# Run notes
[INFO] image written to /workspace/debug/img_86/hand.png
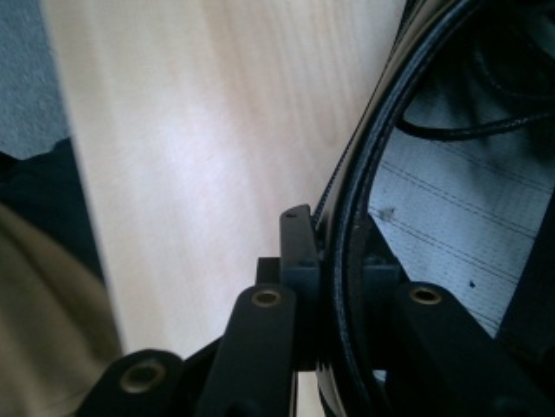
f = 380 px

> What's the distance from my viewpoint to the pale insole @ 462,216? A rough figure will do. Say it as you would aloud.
Seven inches
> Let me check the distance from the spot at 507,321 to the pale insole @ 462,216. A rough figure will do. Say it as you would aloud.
Two inches
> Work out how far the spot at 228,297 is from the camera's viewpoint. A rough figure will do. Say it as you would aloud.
Seven inches
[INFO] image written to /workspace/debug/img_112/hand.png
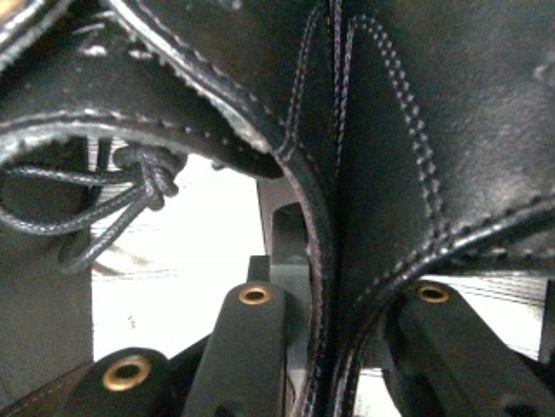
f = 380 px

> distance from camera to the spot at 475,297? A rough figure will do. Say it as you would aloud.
Seven inches
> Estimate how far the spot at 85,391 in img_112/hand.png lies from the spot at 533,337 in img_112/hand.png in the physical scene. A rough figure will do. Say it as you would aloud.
Eight inches
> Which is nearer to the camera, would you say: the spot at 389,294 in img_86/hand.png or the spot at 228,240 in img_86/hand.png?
The spot at 389,294 in img_86/hand.png
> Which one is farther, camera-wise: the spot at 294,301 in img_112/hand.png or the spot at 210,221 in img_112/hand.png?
The spot at 210,221 in img_112/hand.png
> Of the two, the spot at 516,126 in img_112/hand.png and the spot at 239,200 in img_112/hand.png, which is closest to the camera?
The spot at 516,126 in img_112/hand.png
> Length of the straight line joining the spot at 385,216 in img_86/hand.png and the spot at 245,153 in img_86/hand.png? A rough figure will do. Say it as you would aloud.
Three inches
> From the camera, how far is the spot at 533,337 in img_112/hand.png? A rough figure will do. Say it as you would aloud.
Seven inches
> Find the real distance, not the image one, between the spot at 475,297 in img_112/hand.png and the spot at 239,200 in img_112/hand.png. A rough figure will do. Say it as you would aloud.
Five inches
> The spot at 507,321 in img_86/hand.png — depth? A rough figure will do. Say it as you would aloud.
Seven inches
